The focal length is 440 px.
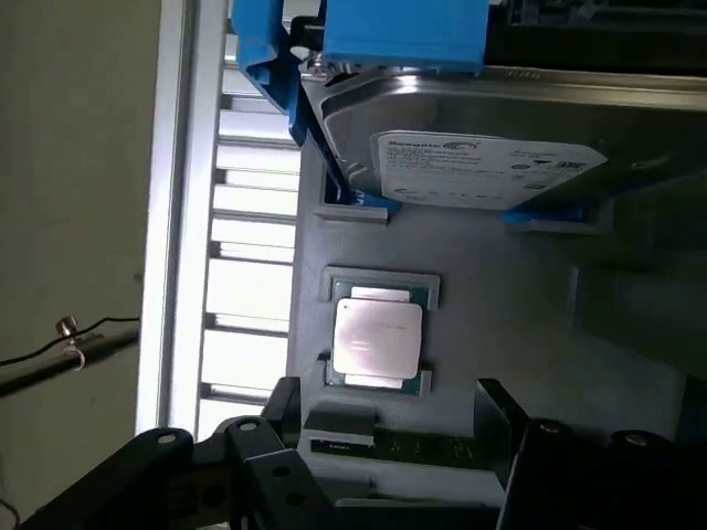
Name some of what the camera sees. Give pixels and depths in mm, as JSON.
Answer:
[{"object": "silver hard drive", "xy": [497, 156], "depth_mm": 114}, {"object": "cpu", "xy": [377, 338], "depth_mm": 213}]

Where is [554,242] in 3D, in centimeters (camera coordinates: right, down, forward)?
(10.1, -1.4, 21.7)

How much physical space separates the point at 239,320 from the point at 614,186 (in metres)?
0.19

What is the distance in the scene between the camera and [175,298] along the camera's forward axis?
0.24 metres

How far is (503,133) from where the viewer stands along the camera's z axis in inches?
3.78

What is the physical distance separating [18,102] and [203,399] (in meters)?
1.35

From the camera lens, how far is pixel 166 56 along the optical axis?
0.23 meters

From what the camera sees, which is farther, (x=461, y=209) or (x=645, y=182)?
(x=461, y=209)

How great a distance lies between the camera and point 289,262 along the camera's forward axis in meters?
0.23

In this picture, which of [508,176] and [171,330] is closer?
[508,176]

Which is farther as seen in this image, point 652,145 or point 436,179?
point 436,179

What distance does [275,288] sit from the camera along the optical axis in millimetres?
237

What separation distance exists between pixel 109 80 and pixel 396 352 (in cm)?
125.8

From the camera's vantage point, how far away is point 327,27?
0.226 ft

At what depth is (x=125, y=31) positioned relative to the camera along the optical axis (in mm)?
1124

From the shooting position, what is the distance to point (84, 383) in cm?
117.5

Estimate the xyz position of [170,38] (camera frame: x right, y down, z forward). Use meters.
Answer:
(-0.098, -0.125, 0.231)

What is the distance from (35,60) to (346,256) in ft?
4.52
